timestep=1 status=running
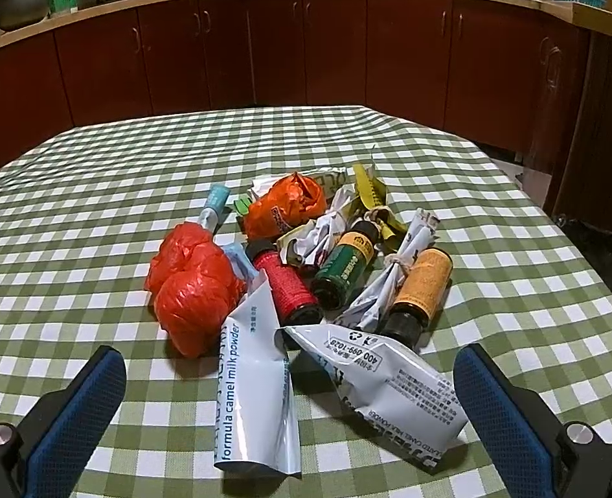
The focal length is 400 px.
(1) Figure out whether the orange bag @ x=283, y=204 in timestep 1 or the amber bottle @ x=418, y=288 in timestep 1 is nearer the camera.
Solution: the amber bottle
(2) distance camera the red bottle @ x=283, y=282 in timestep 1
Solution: 222 mm
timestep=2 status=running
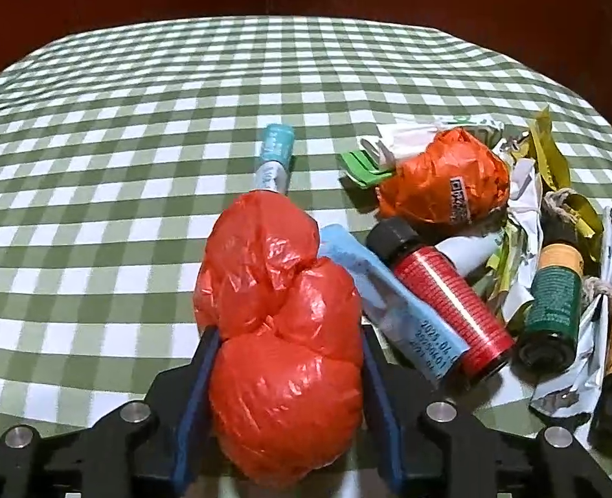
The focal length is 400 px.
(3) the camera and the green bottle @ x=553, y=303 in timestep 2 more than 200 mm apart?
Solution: no
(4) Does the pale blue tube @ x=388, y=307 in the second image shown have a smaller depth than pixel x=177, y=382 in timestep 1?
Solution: yes
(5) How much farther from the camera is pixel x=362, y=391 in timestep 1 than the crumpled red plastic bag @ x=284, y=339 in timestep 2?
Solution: 67 mm
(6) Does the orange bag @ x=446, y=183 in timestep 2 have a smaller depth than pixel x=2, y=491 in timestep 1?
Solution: no
